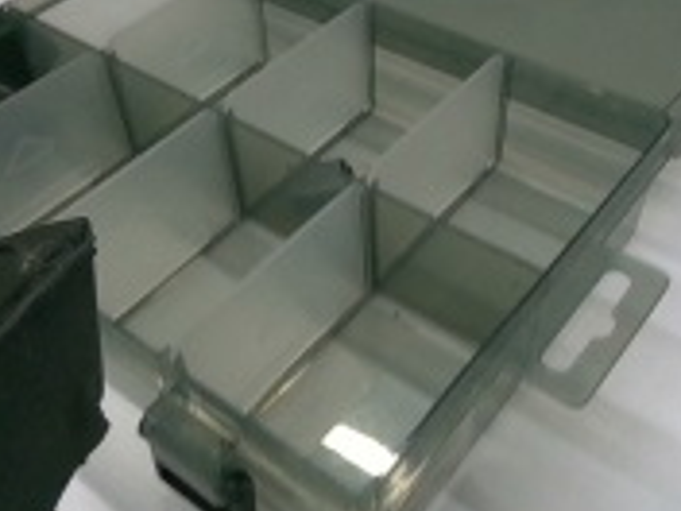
**Question:** I need the actual distance from the spot at (601,377) to the box located at (535,311), not the on-screen one.
Options: 1.8 centimetres | 3.6 centimetres
**Answer:** 1.8 centimetres

**Question:** Please tell me the depth of the spot at (679,168) as seen from the camera.
Options: 25.4 centimetres | 50.6 centimetres
**Answer:** 25.4 centimetres

**Question:** What's the camera's distance to the spot at (299,381)?
Options: 21.1 centimetres | 5.9 centimetres | 3.1 centimetres | 11.1 centimetres
**Answer:** 21.1 centimetres

**Question:** which of the spot at (601,377) and the spot at (253,183) does the camera see from farther away
Options: the spot at (601,377) | the spot at (253,183)
**Answer:** the spot at (253,183)

**Question:** From the camera's point of view, how much farther is the spot at (439,79) than the box located at (535,311)?
Options: 12.4 centimetres | 8.2 centimetres
**Answer:** 8.2 centimetres

**Question:** The spot at (381,230) — depth?
Options: 20.6 centimetres | 90.3 centimetres | 43.1 centimetres | 9.9 centimetres
**Answer:** 20.6 centimetres

**Question:** need distance the spot at (679,168) to the spot at (299,381)
Options: 20.2 centimetres | 13.4 centimetres | 9.0 centimetres | 6.0 centimetres
**Answer:** 13.4 centimetres

